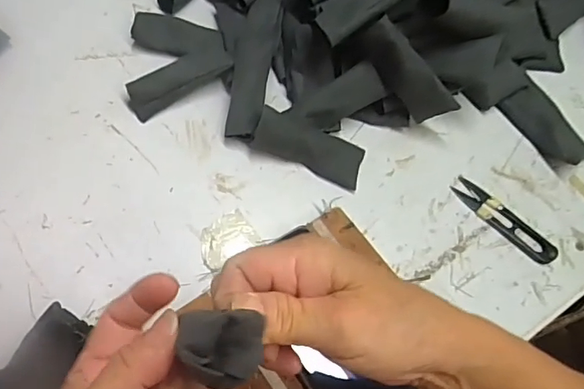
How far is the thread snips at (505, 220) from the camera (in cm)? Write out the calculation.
Edge pixels: (457, 180), (556, 259)
Physical span ≈ 11.1 cm
Span in pixels = √((556 − 457)² + (259 − 180)²) = 127 px
Focal length ≈ 510 px
Depth = focal length × physical span ÷ span in pixels = 510 × 11.1 ÷ 127 = 44.6 cm
